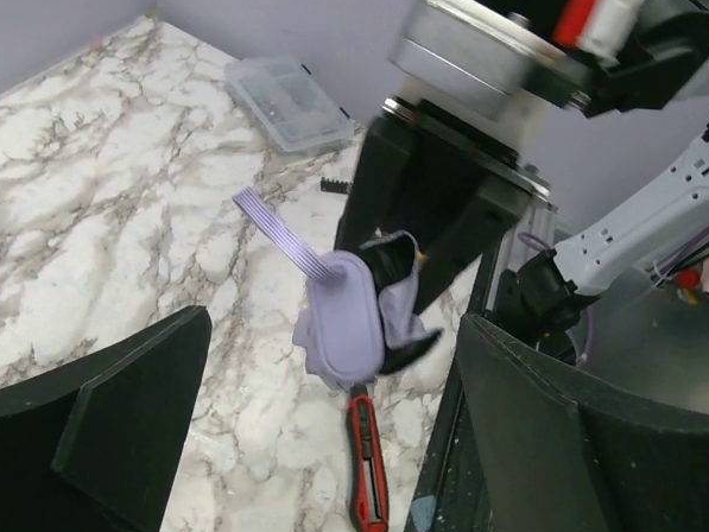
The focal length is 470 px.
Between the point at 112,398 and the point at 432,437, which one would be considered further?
the point at 432,437

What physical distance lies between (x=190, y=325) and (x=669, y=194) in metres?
0.485

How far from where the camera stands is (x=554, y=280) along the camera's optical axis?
1.819 ft

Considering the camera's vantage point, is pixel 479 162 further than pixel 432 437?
No

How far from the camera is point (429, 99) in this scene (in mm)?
199

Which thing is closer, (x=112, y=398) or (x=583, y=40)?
(x=112, y=398)

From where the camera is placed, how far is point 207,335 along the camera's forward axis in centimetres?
15.0

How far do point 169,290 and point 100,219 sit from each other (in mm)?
132

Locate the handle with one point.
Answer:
(352, 315)

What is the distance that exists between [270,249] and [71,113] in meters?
0.349

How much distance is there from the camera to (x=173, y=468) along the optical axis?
12.2 cm

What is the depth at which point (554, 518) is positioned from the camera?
0.261ft

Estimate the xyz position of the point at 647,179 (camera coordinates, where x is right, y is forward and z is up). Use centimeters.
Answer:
(48.2, 76.3, 14.1)

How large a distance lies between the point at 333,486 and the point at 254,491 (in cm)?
8.0

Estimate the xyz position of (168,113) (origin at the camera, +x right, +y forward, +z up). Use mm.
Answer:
(-286, 705, 234)

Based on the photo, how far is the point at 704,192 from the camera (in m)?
0.427

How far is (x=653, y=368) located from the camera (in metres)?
0.703

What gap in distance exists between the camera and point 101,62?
725 mm
